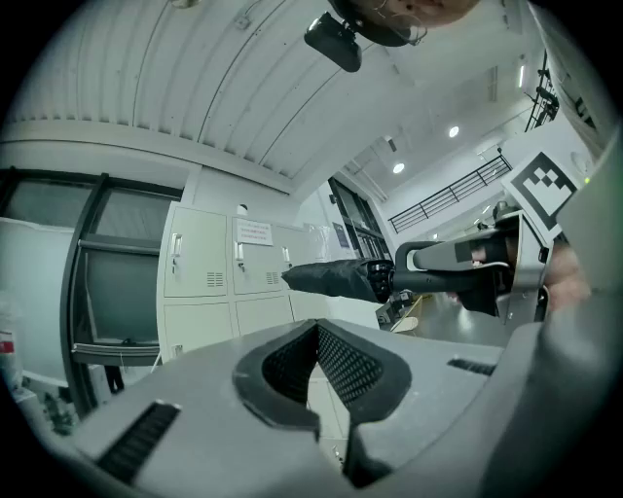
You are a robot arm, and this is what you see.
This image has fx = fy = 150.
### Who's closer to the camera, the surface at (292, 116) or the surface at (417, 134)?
surface at (292, 116)

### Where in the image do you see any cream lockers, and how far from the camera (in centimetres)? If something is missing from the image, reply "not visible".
(222, 282), 58.1 centimeters

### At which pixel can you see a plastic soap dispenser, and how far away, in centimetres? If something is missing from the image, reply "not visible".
not visible

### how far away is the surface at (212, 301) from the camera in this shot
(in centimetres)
52.2

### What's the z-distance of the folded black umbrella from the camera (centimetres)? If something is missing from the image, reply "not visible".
22.6

